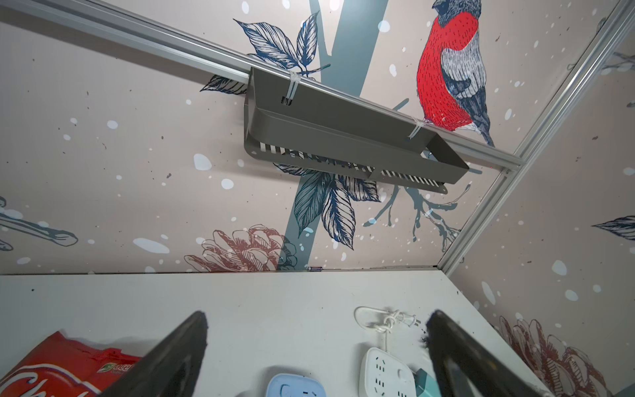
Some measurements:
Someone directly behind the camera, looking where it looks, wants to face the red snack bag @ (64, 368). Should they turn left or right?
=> Left.
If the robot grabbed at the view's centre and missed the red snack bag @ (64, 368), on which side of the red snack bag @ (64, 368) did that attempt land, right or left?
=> Right.
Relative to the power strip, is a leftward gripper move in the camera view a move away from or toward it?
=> Away from.
